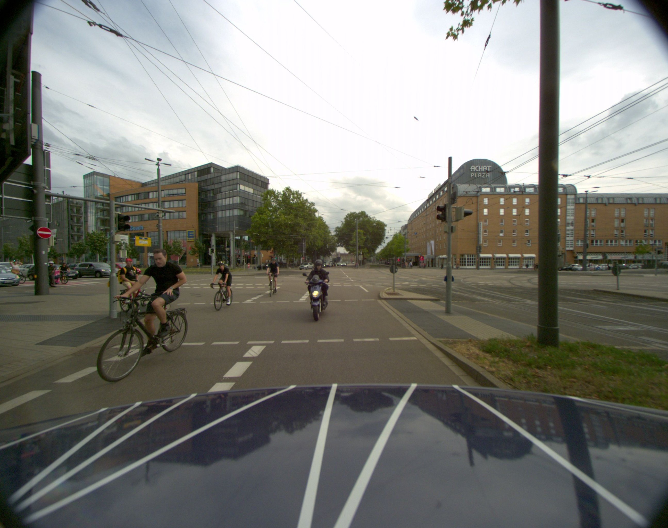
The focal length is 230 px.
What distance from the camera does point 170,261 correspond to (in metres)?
67.3

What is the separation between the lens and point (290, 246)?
61626 mm

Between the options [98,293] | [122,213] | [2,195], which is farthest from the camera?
[122,213]

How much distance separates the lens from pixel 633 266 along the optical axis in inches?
1699

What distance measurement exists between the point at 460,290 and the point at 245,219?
5945 cm

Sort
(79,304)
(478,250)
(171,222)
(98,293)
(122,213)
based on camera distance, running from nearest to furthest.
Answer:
(79,304) → (98,293) → (478,250) → (171,222) → (122,213)

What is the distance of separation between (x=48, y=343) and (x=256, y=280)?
15.8 meters

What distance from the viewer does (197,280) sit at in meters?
22.0

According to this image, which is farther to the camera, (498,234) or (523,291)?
(498,234)

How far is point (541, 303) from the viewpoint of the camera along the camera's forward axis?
389 centimetres

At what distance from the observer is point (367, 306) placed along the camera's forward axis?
867 centimetres

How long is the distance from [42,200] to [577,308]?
25.1m

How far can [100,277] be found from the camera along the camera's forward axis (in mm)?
24003

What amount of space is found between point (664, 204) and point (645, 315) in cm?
9708

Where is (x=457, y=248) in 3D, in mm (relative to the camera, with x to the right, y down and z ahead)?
(32481, -4701, 62270)

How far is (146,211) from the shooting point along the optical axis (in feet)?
223

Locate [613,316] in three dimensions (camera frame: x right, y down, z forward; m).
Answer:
(8.73, 1.56, 7.36)

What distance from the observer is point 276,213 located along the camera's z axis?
196 ft

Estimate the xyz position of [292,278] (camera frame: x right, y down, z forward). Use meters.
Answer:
(-4.60, 1.21, 25.09)

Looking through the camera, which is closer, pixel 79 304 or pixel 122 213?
pixel 79 304

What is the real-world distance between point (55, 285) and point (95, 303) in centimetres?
1030

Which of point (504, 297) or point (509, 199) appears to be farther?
point (509, 199)

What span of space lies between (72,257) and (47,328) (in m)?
108
